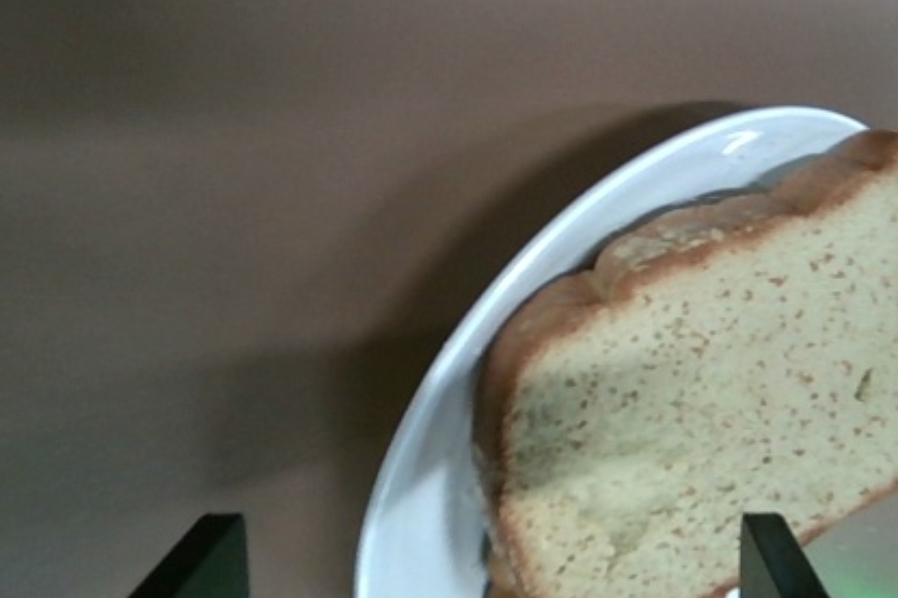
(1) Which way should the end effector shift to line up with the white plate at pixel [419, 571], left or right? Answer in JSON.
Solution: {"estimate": "left"}
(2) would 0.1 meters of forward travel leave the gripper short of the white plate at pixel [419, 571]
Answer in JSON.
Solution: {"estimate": false}
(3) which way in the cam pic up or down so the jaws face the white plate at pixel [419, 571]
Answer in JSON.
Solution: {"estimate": "down"}
